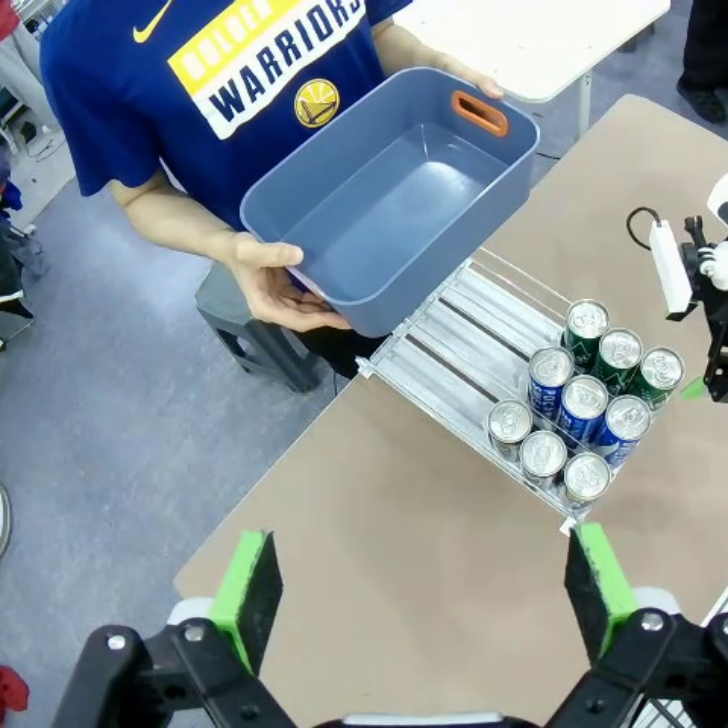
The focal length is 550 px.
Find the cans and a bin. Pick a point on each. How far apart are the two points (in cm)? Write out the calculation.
Cans: pixel (580, 411), depth ≈ 58.0 cm
Bin: pixel (392, 188), depth ≈ 60.5 cm
Difference in the image plane ≈ 32.7 cm
Depth difference = 60.5 - 58.0 = 2.5 cm
Distance = sqrt(difference in the image plane^2 + depth difference^2) = sqrt(32.7^2 + 2.5^2) = 32.8 cm
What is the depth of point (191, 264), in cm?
212.6
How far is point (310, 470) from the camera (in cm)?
75.9
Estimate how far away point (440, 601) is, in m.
0.663
